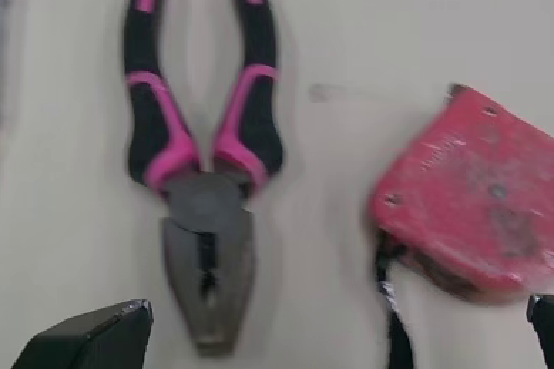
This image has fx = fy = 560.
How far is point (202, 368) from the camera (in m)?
0.150
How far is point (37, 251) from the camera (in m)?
0.168
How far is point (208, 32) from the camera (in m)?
0.210
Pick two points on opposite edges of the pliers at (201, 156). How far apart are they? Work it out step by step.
Physical size ≈ 4.6 cm
Edges: (128, 159), (282, 153)
Size in the image = sqrt((282 - 128)^2 + (159 - 153)^2) = 154 px
